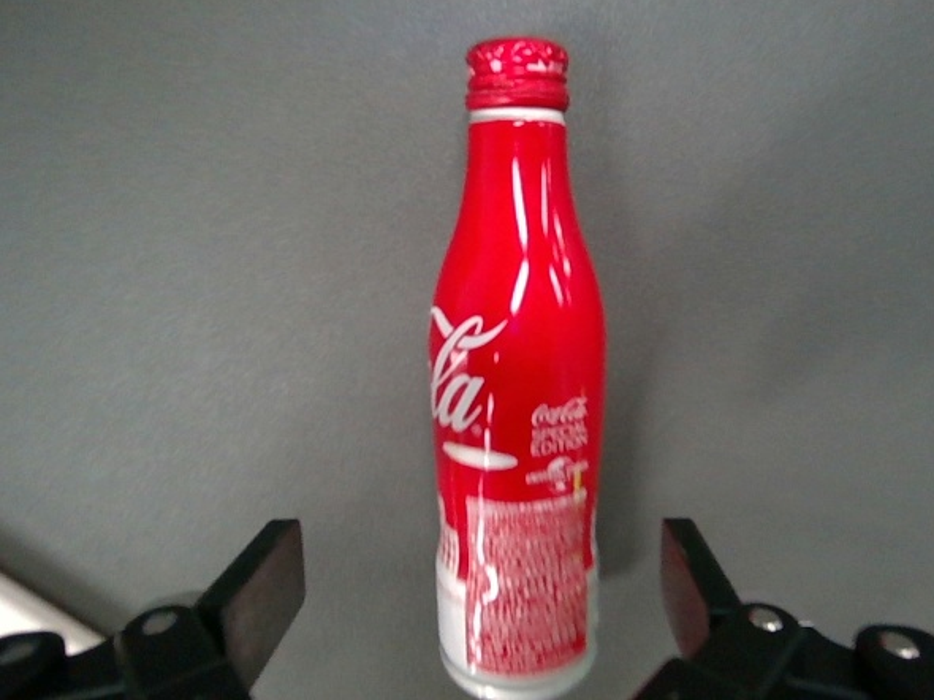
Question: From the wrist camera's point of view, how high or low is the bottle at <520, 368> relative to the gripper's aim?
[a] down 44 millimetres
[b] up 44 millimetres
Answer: b

